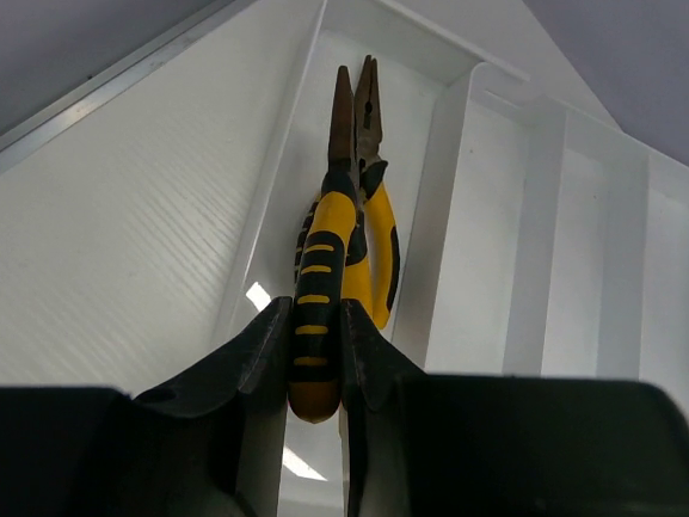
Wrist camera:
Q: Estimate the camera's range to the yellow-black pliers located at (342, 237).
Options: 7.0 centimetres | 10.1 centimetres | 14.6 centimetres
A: 14.6 centimetres
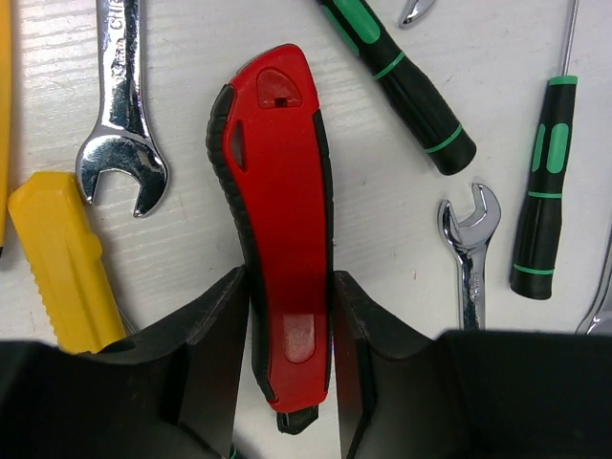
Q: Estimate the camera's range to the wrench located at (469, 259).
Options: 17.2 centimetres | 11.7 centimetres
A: 17.2 centimetres
